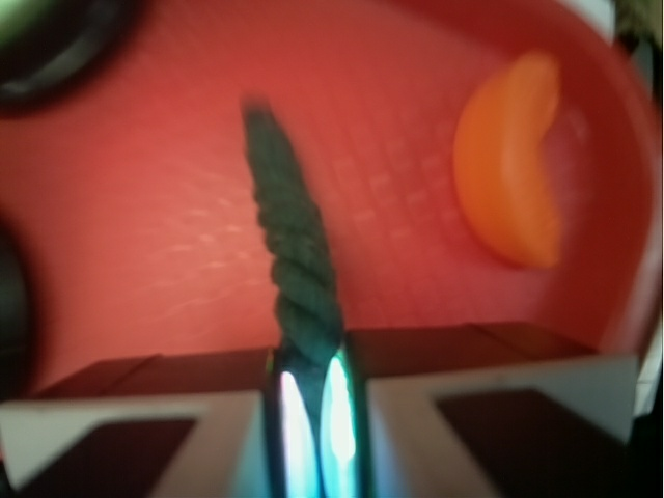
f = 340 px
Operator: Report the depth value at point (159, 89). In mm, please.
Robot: 105
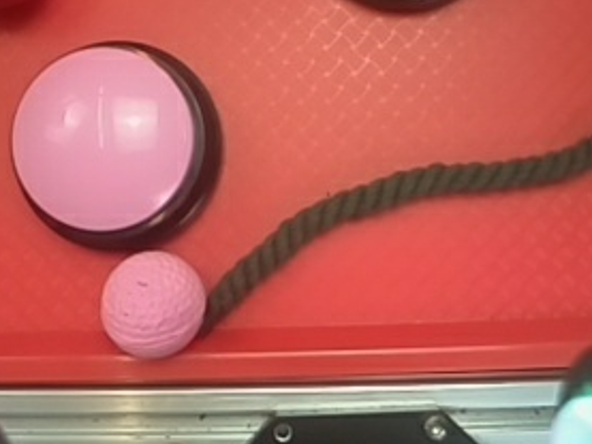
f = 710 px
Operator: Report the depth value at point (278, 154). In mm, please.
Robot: 300
